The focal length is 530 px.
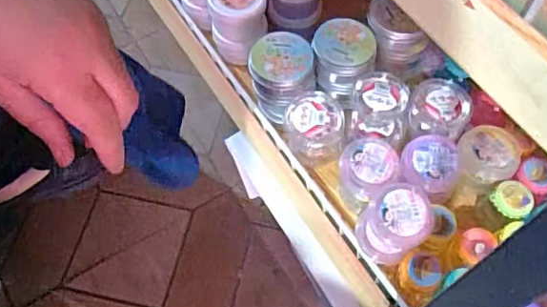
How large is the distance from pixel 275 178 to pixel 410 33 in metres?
0.227

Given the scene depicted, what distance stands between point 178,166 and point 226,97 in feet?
0.721

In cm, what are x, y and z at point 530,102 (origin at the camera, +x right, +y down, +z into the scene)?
(10.2, -2.0, 21.1)

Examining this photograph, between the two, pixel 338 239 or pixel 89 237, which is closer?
pixel 338 239

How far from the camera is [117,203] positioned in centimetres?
70.6

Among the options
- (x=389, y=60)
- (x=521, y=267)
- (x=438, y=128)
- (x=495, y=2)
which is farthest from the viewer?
(x=389, y=60)

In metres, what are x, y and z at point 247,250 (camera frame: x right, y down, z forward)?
(-0.033, 0.122, 0.685)

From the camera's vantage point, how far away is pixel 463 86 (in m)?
0.551

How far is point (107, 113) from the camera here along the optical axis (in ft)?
0.927

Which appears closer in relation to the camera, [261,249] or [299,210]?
[299,210]

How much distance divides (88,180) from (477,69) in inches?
23.16

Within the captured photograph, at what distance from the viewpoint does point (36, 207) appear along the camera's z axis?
0.692 meters

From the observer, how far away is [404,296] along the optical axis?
1.656 feet

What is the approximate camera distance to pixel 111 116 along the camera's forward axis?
28.6 centimetres

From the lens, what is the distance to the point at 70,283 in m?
0.662

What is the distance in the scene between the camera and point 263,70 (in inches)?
21.48

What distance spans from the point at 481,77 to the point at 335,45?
1.174ft

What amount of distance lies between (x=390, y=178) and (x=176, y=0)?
14.61 inches

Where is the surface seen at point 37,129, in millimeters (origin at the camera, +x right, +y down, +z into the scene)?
(-127, -13, 287)

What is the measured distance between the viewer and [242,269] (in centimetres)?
67.5

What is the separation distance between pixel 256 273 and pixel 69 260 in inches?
9.21

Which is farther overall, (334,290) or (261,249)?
(261,249)

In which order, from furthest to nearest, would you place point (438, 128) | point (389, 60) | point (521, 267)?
1. point (389, 60)
2. point (438, 128)
3. point (521, 267)
